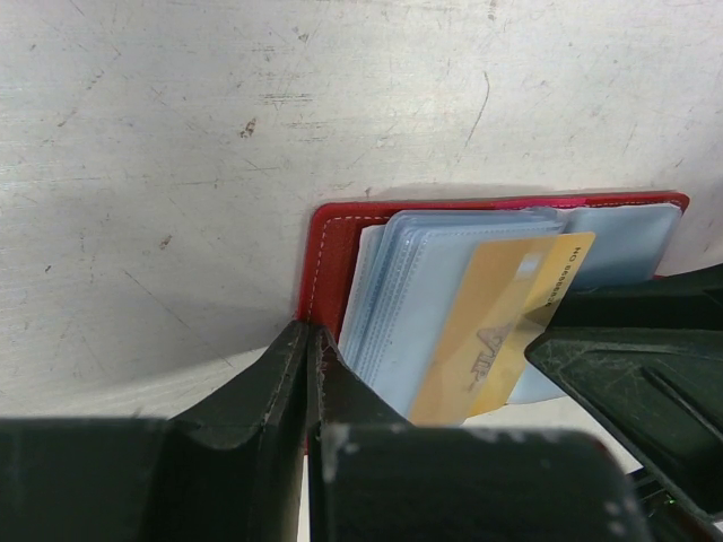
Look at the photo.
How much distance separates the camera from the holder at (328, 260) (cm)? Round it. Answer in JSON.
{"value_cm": 14}
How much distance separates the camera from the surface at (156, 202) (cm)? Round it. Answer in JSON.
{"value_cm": 11}
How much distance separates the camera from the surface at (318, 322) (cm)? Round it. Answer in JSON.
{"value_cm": 15}
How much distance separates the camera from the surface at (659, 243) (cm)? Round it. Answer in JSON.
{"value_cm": 20}
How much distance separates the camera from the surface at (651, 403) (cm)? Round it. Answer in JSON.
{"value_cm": 17}
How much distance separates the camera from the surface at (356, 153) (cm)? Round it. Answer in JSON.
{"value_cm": 13}
